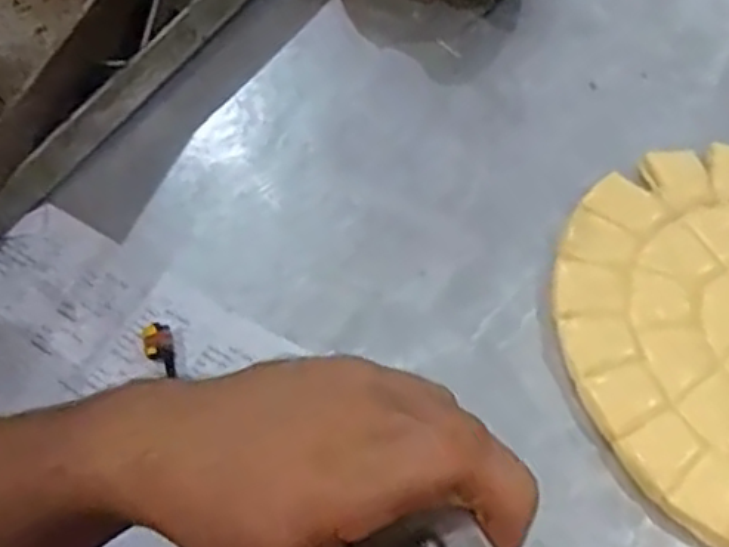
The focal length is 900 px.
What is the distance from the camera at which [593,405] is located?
635 millimetres

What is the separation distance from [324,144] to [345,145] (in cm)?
1.7

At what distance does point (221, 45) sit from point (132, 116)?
0.106m

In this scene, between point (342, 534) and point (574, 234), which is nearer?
point (342, 534)

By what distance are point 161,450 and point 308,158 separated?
452 mm

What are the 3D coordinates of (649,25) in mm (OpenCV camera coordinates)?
(244, -214, 797)

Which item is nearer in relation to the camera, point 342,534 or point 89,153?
point 342,534

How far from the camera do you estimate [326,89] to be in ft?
2.454

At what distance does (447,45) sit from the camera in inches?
30.56

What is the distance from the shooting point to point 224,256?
0.687 meters

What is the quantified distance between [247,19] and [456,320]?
0.333 m

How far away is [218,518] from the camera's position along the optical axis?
285 mm

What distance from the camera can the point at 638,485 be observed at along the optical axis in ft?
2.004

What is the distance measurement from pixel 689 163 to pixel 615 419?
215 mm

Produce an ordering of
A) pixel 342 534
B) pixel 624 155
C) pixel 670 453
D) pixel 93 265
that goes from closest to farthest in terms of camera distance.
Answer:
pixel 342 534 → pixel 670 453 → pixel 93 265 → pixel 624 155

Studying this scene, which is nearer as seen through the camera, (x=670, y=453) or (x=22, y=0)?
(x=670, y=453)

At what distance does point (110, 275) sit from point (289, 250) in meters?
0.139

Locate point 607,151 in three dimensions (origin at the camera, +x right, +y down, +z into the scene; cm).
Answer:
(19.4, -9.9, 74.4)

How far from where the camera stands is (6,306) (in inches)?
26.16

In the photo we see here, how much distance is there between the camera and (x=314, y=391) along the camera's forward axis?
308 millimetres

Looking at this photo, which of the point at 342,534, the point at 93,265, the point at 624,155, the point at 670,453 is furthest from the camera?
the point at 624,155

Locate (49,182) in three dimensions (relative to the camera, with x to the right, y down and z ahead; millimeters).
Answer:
(-251, -72, 693)

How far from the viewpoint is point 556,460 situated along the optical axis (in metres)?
0.625
